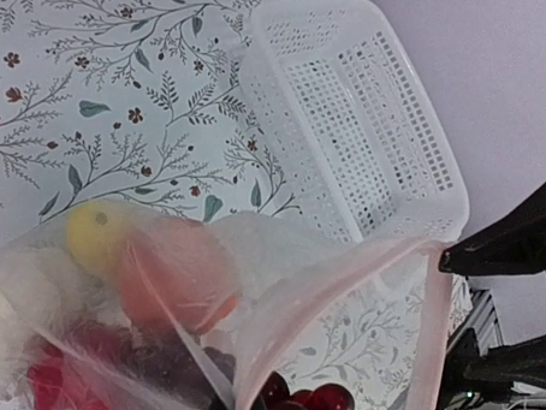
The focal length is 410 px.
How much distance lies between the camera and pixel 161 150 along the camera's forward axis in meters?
0.407

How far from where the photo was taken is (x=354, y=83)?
60.4cm

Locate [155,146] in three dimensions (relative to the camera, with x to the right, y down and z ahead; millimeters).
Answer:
(-119, -60, 404)

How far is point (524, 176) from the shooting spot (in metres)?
0.635

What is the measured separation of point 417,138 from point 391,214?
11.9 centimetres

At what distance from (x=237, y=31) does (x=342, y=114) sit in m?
0.192

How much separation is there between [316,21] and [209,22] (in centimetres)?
13.6

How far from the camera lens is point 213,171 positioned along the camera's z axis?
0.439m

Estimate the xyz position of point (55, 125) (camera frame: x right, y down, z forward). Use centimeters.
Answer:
(-20.4, -7.6, 34.5)

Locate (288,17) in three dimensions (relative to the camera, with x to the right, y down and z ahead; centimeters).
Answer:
(2.0, -21.3, 43.4)

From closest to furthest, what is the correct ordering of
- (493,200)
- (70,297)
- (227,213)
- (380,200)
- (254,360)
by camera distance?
(254,360) → (70,297) → (227,213) → (380,200) → (493,200)

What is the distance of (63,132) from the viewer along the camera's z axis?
34.8cm

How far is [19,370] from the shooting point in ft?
0.712

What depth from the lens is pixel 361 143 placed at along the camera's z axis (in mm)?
595

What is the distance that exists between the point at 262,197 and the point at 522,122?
0.479m

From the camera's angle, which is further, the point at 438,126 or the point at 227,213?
the point at 438,126

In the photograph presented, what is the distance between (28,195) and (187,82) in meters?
0.217

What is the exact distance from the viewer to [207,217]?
42.3 centimetres

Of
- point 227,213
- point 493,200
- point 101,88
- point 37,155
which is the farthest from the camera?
point 493,200

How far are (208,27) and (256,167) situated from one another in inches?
7.49

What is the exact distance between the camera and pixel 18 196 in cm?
31.3

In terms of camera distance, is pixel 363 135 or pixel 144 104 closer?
pixel 144 104

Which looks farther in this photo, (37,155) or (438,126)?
(438,126)
